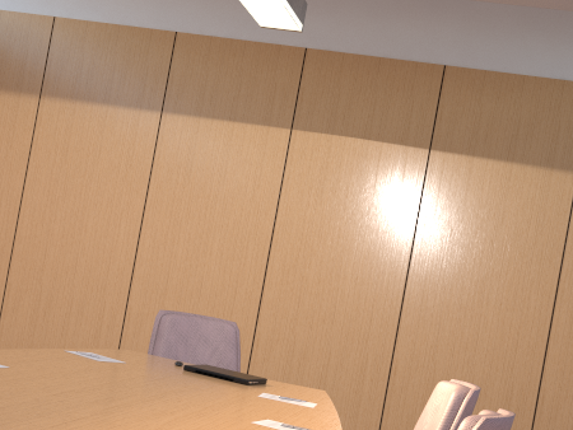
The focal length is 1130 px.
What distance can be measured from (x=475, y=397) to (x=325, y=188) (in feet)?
14.8

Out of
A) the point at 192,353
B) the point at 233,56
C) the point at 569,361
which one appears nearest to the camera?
the point at 192,353

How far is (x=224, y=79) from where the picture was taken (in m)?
9.14

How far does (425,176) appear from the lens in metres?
8.81

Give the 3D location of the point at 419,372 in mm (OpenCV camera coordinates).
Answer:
(1002, 1195, 8697)

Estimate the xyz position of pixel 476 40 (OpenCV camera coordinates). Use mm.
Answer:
(1436, -1330, 8833)

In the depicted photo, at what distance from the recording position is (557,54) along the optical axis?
28.6 feet

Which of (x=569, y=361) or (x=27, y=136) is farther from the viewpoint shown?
(x=27, y=136)

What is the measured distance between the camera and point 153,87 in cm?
924

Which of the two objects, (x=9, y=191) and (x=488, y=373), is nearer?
(x=488, y=373)

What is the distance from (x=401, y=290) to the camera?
8.77 m

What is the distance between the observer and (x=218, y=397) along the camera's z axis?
433cm

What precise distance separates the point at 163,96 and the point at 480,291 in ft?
9.70

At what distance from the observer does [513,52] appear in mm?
8777

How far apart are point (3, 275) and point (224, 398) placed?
5.45m

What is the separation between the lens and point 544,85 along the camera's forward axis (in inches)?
343

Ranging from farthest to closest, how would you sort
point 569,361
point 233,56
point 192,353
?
point 233,56 → point 569,361 → point 192,353

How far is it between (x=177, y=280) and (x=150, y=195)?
0.73 meters

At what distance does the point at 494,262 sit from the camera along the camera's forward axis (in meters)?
8.68

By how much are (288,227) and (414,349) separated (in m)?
1.35

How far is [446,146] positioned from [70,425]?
6105 mm

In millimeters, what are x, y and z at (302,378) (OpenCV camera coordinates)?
(121, 1278, 8845)
